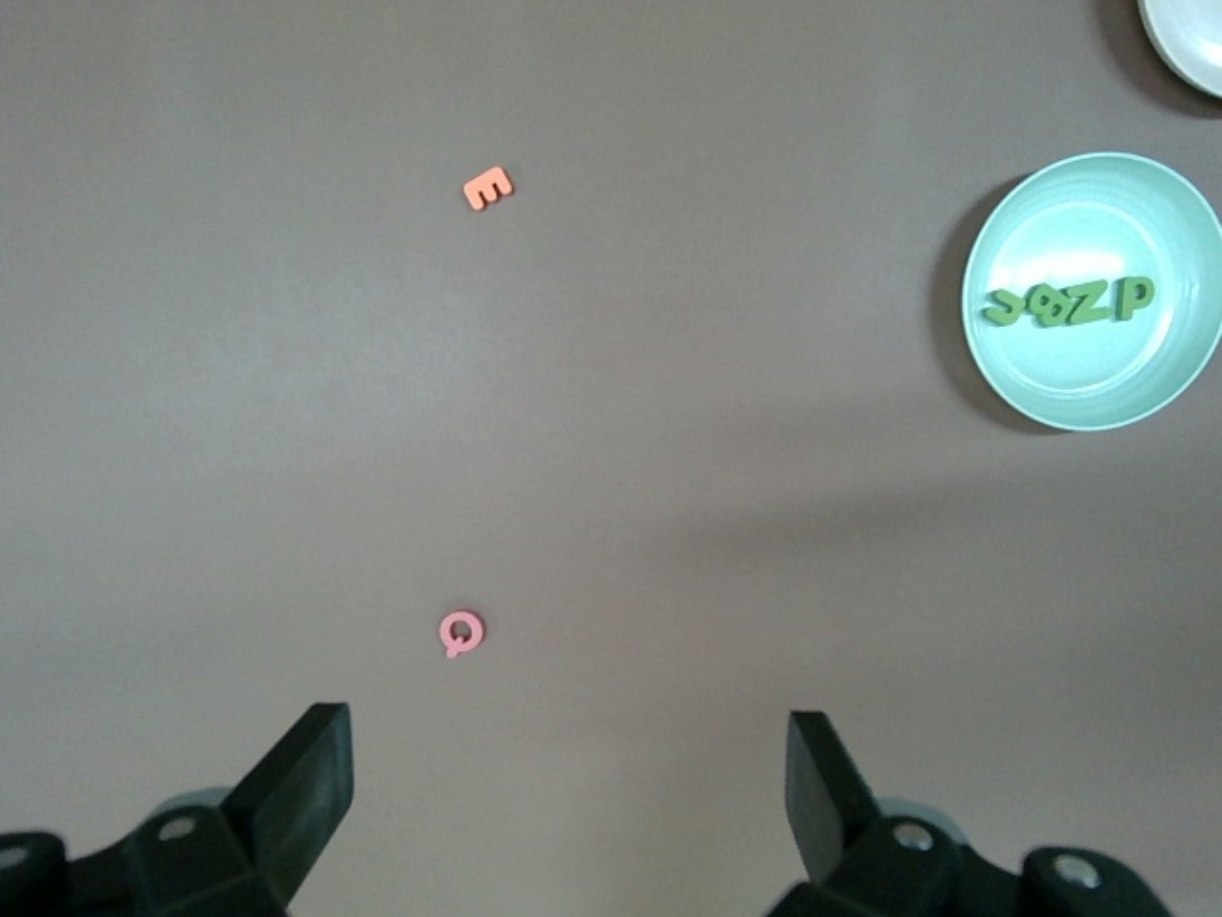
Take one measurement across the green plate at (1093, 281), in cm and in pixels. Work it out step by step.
Real size ≈ 19.7 cm
Opposite edges: (1092, 153), (1092, 428)
Size in pixels = 428 - 153 = 275 px
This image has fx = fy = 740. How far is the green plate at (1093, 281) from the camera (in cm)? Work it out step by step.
Depth = focal length × real size / size in pixels = 740 × 19.7 / 275 = 53.0 cm
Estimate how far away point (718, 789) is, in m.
0.602
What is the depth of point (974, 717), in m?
0.598
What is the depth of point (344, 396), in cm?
55.7
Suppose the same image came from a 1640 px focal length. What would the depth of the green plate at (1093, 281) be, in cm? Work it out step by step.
Depth = focal length × real size / size in pixels = 1640 × 19.7 / 275 = 117.5 cm
